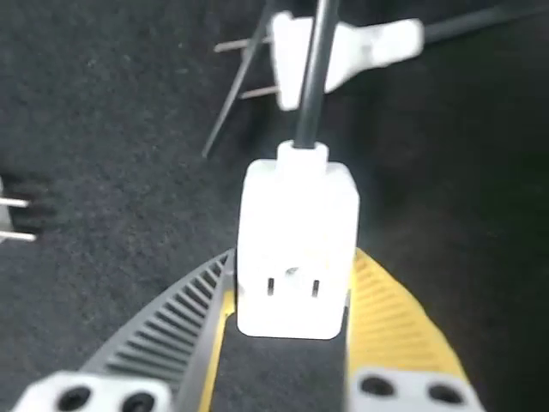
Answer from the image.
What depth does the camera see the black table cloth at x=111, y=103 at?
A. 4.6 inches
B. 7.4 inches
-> A
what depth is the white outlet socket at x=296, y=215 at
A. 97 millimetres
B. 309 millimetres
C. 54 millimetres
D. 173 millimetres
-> A
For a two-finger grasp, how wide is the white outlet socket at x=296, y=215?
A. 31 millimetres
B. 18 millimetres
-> A
